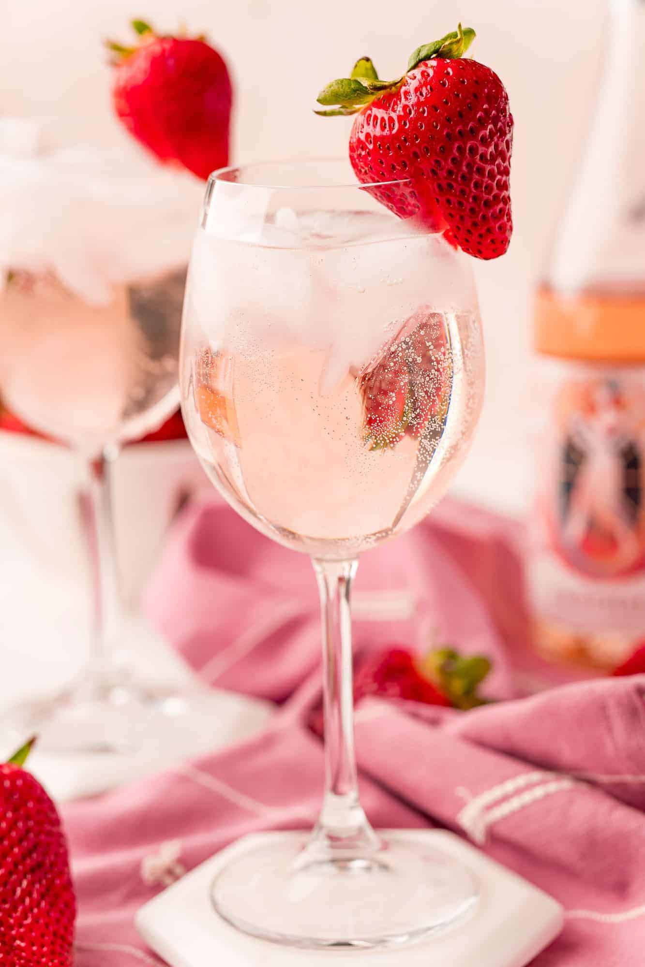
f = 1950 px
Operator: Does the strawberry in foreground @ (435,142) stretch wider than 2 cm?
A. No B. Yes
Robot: B. Yes
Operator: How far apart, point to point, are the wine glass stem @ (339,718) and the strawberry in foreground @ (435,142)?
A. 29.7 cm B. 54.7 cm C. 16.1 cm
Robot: C. 16.1 cm
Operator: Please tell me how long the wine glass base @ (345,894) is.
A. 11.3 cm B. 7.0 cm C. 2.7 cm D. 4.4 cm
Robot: B. 7.0 cm
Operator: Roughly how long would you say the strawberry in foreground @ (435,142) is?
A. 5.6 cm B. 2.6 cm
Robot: A. 5.6 cm
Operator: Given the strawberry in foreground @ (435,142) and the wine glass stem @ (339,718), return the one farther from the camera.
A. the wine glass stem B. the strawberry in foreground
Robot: A. the wine glass stem
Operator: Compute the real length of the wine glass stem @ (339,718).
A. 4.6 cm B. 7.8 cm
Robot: B. 7.8 cm
